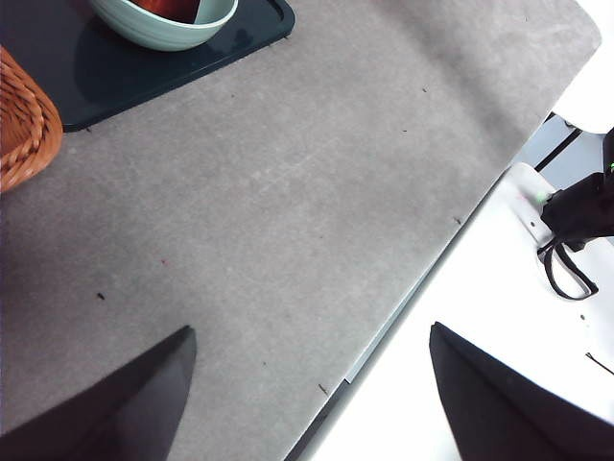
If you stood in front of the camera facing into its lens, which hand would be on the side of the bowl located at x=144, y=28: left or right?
right

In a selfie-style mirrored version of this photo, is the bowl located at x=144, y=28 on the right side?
yes

